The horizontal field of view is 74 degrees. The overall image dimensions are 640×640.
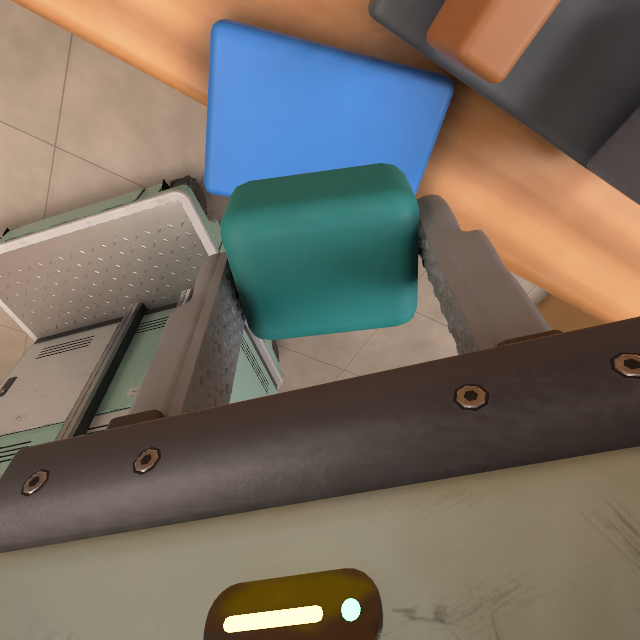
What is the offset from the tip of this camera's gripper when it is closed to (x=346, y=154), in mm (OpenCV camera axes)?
(14, -70, 93)

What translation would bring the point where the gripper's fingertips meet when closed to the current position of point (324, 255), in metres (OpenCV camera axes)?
(0.000, 0.006, -0.026)

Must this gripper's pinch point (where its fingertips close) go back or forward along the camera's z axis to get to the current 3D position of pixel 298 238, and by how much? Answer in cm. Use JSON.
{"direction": "back", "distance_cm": 3.0}

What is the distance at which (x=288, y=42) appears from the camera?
21.0cm

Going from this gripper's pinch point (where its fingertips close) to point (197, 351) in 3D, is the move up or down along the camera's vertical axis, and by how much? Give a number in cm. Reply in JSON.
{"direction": "down", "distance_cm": 3.3}

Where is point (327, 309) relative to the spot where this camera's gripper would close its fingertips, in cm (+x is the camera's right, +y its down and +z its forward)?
(0.1, 2.2, -1.4)

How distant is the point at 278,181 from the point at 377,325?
5.7 centimetres

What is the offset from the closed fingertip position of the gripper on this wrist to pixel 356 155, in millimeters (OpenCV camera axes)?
(19, -70, 93)

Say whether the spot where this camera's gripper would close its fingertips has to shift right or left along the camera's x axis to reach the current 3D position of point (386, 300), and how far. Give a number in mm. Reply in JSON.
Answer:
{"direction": "right", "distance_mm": 20}

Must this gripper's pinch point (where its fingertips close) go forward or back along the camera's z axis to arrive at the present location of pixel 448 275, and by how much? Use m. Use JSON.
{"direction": "back", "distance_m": 0.048}

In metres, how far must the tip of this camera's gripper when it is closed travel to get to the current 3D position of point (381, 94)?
0.124

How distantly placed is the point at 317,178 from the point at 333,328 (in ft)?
0.160

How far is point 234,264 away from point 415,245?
0.055 m

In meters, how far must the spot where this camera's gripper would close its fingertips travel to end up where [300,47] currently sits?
0.127

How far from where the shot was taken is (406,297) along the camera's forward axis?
0.445 ft

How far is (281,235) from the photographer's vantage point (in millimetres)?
120

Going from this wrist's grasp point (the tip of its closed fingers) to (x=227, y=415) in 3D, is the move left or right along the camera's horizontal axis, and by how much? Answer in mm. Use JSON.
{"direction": "left", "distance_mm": 17}

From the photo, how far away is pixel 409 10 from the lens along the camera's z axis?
19.0 cm

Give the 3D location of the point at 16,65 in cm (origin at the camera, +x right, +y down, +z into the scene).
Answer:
(-62.2, -52.1, 86.4)

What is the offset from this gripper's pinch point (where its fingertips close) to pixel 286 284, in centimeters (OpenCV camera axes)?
(-1.2, 1.4, -2.0)
